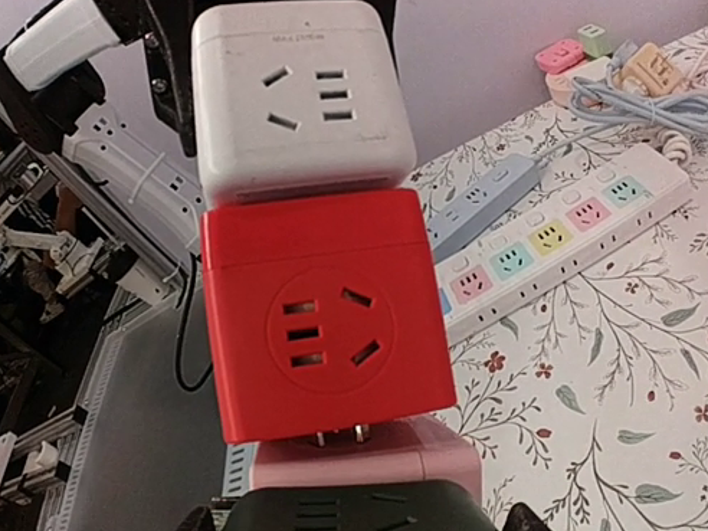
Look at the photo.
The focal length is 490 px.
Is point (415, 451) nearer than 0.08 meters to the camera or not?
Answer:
No.
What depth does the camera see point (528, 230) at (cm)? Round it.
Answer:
43 centimeters.
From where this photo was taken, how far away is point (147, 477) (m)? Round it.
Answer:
0.54 meters.
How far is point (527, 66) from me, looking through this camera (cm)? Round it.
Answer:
63 centimeters.
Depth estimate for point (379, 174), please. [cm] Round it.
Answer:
12 centimeters.
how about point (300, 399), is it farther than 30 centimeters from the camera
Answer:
No.
